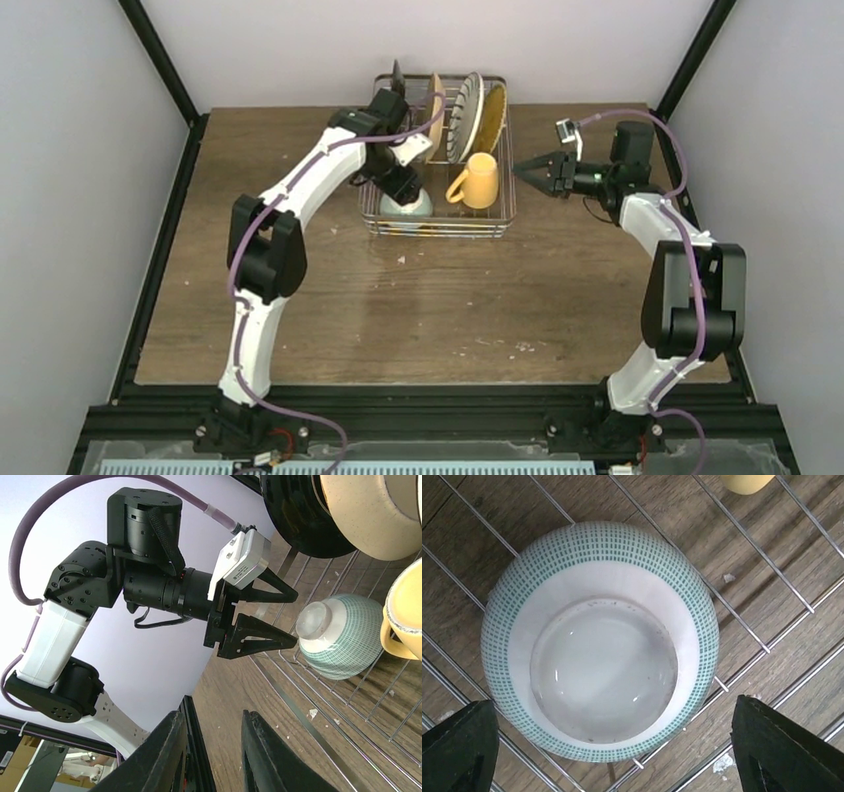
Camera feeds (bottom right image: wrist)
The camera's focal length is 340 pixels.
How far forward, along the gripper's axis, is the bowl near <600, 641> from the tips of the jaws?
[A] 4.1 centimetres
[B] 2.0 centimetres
B
